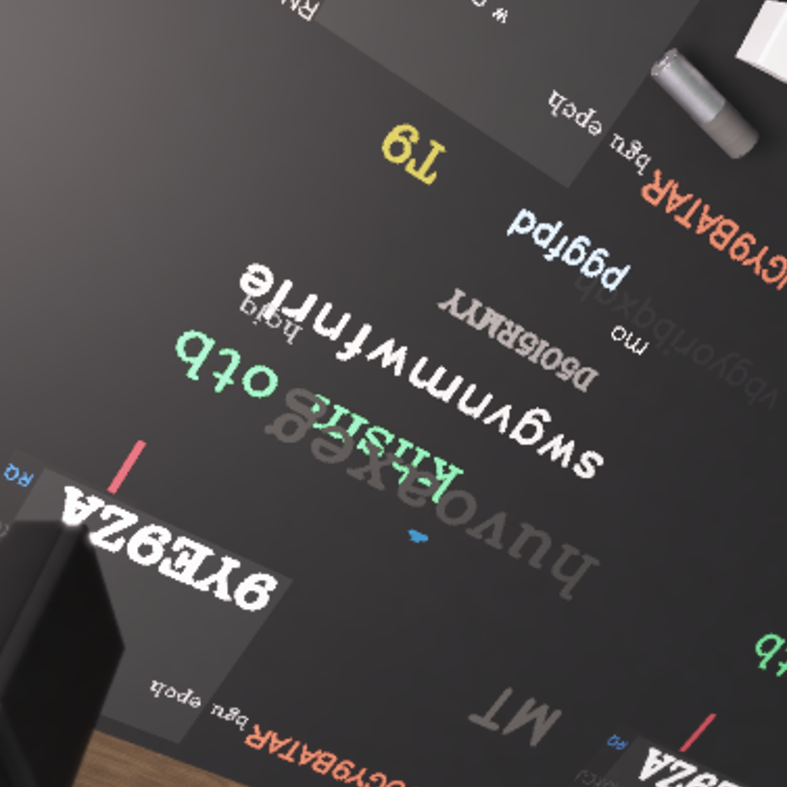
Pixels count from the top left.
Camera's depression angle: 64°
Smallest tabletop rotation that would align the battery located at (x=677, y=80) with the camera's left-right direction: 41°
